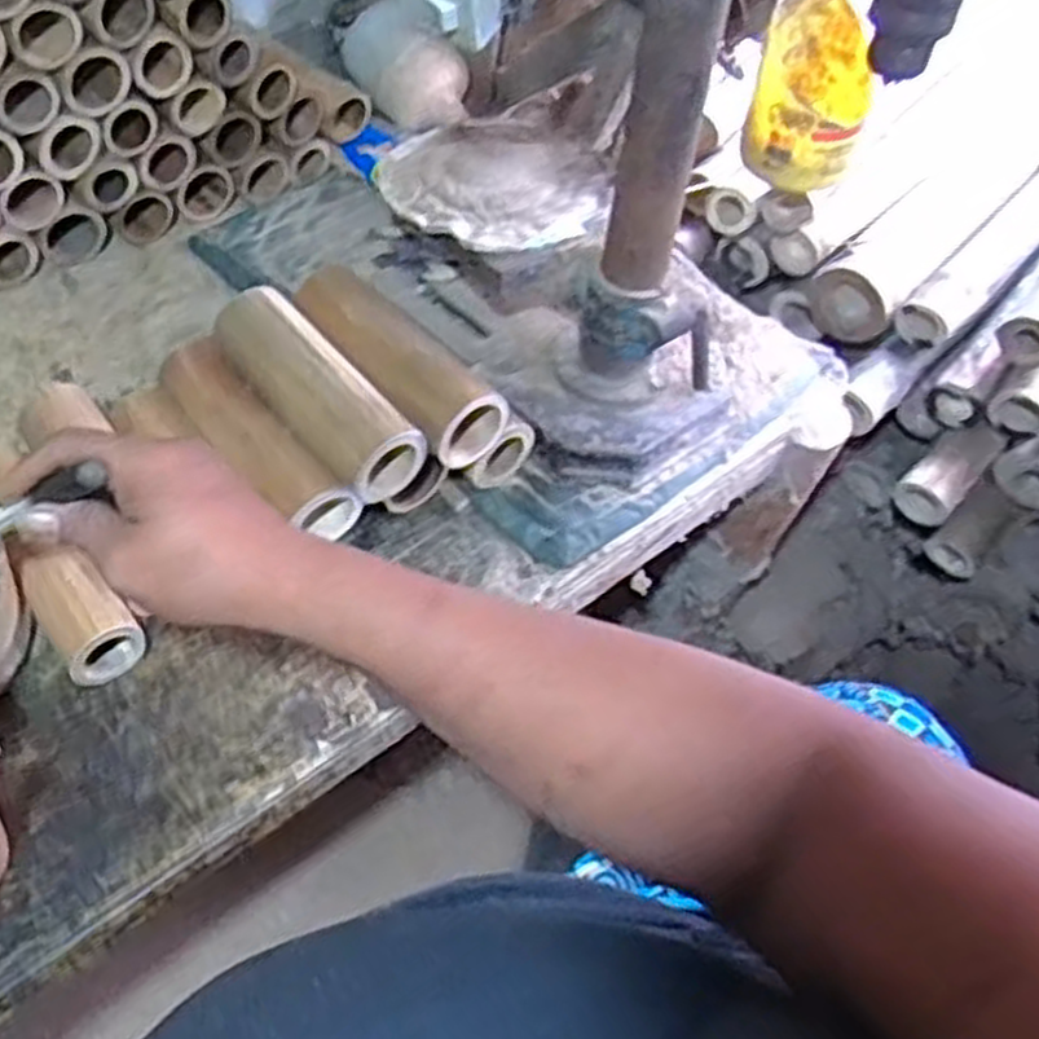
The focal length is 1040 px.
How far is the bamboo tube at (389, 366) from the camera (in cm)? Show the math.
Edges: (322, 268), (488, 450)
Actual size ≈ 17.2 cm
Size in pixels = sqrt((488 - 322)^2 + (450 - 268)^2) = 246 px
Distance from the camera = focal length * actual size / size in pixels = 1040 * 17.2 / 246 = 72.7 cm
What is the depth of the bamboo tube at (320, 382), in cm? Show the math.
Edges: (228, 303), (409, 486)
Actual size ≈ 17.7 cm
Size in pixels = sqrt((409 - 228)^2 + (486 - 303)^2) = 257 px
Distance from the camera = focal length * actual size / size in pixels = 1040 * 17.7 / 257 = 71.6 cm
